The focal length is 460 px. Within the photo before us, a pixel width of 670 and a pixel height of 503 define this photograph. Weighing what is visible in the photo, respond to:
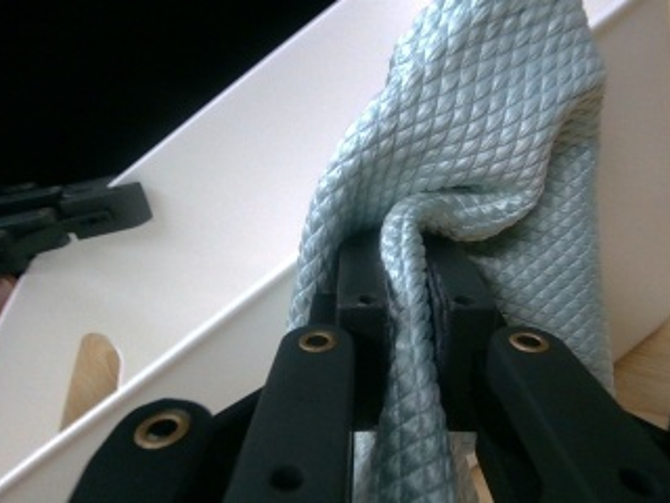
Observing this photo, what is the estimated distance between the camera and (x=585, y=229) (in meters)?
0.097

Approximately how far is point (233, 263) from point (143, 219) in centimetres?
6.0

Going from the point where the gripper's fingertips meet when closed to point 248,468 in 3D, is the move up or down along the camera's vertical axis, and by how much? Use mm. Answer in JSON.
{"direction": "down", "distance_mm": 17}

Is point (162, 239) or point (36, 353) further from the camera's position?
point (162, 239)

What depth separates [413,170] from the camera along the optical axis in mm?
93

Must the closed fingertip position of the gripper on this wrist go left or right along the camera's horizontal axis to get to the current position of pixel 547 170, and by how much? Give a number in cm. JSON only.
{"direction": "right", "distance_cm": 3.3}

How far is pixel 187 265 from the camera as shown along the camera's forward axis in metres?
0.296

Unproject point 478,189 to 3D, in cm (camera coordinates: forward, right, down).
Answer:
(9.6, 3.1, -1.3)

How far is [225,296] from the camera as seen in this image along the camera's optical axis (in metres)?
0.305

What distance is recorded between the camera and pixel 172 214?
284 millimetres

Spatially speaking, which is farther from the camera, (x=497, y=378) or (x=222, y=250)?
(x=222, y=250)

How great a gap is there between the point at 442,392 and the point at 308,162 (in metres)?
0.215

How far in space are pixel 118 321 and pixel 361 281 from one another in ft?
0.796

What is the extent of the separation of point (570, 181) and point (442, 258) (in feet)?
0.115

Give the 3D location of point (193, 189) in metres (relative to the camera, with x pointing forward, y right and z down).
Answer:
(0.279, -0.085, -0.037)

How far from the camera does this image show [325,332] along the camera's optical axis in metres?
0.074

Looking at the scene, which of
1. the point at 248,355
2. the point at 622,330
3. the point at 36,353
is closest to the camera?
the point at 248,355

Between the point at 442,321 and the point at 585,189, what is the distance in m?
0.048

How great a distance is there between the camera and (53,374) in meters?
0.231

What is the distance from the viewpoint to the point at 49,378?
227mm

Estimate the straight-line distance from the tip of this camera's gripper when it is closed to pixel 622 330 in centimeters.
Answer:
12.7

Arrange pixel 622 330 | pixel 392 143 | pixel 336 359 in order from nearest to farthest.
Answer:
pixel 336 359 < pixel 392 143 < pixel 622 330

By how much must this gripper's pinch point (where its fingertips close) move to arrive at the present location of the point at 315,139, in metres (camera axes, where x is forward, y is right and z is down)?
(0.159, -0.024, -0.073)

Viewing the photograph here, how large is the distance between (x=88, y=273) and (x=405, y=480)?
0.856 ft

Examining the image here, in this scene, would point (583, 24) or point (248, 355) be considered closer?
point (583, 24)

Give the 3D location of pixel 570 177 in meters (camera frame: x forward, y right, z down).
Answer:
(0.097, 0.051, -0.016)

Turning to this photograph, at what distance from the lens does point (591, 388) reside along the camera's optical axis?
0.193 ft
